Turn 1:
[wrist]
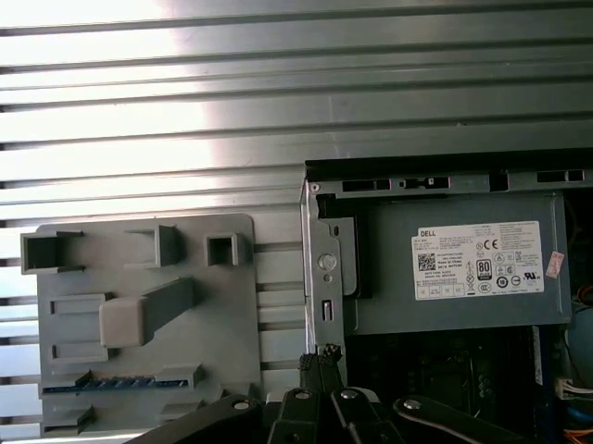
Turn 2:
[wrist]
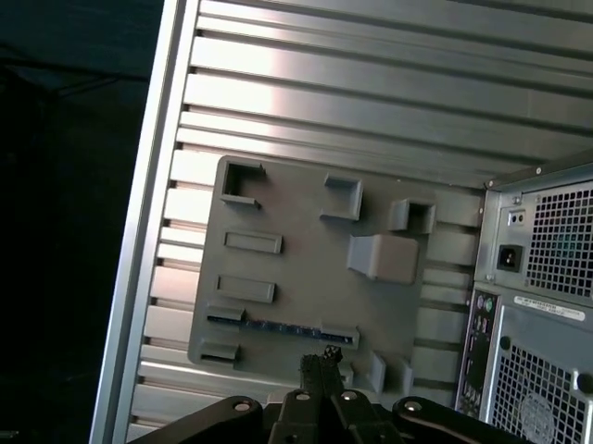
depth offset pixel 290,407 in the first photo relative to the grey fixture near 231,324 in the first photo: -10 inches
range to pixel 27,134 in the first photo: 15 inches
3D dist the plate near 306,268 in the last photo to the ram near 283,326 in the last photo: 2 inches
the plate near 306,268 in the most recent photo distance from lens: 14 inches
